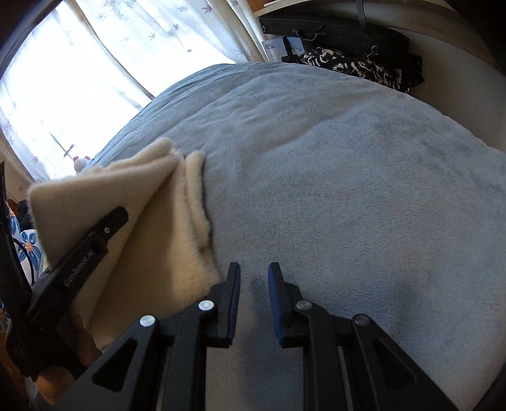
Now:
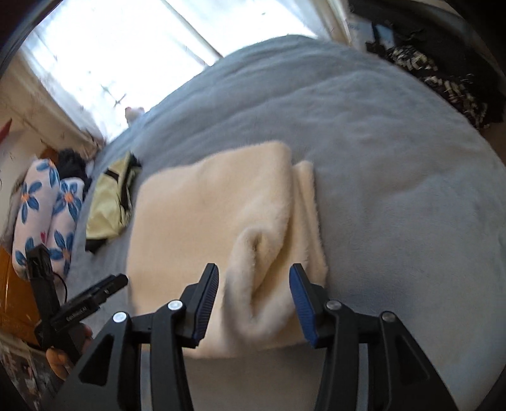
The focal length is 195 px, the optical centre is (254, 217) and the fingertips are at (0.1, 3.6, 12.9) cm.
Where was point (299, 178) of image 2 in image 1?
[186, 164]
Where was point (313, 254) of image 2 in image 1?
[194, 224]
